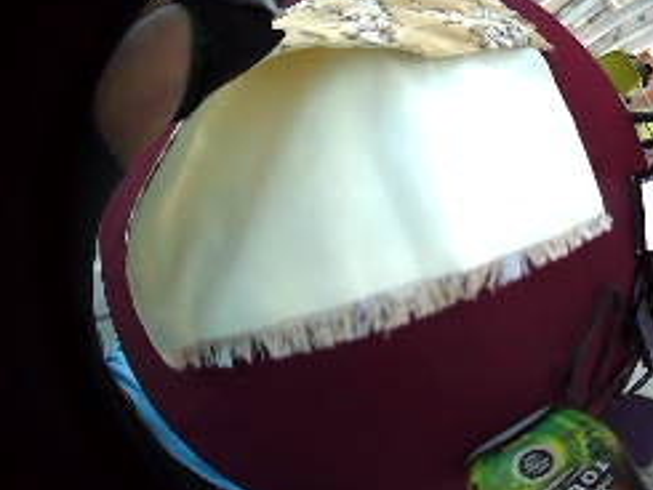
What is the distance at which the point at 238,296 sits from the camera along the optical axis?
0.340ft

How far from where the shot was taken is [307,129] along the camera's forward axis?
0.099 metres

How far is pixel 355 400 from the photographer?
10.6cm

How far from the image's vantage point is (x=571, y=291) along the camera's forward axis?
3.32 inches

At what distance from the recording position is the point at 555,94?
8.2 centimetres

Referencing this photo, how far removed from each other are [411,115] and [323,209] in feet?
0.223

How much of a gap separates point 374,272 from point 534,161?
0.131 meters

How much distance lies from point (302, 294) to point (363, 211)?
4.7 cm

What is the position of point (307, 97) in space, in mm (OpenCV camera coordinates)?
(-16, -74, 98)

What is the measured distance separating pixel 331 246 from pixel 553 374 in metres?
0.191

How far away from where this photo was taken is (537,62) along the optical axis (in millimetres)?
83

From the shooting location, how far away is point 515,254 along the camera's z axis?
9.3 centimetres

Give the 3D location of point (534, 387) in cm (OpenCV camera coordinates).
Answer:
(13.6, 11.8, 8.7)

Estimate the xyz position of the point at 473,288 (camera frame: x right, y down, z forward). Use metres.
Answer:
(0.074, 0.025, 0.094)

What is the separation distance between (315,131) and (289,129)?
0.045ft

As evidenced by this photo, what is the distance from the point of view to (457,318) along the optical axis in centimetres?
9.9

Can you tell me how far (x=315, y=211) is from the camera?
3.93 inches

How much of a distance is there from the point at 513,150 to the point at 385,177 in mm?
90
